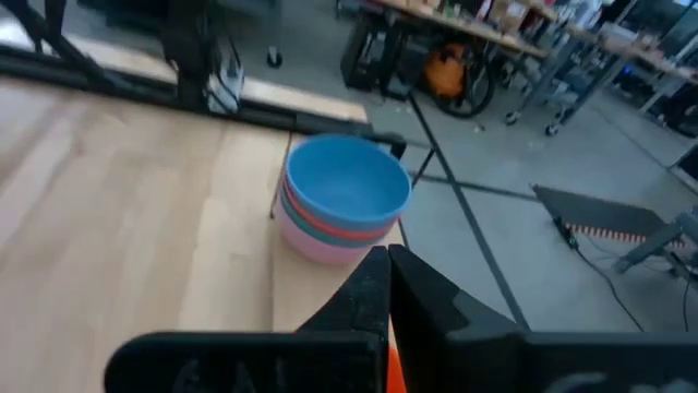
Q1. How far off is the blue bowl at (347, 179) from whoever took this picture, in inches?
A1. About 18.6 inches from the camera.

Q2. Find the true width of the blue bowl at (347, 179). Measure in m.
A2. That'd be about 0.147 metres.

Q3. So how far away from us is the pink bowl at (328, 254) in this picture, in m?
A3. Looks like 0.407 metres.

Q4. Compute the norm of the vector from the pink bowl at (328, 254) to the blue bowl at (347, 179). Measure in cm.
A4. The distance is about 11.3 centimetres.

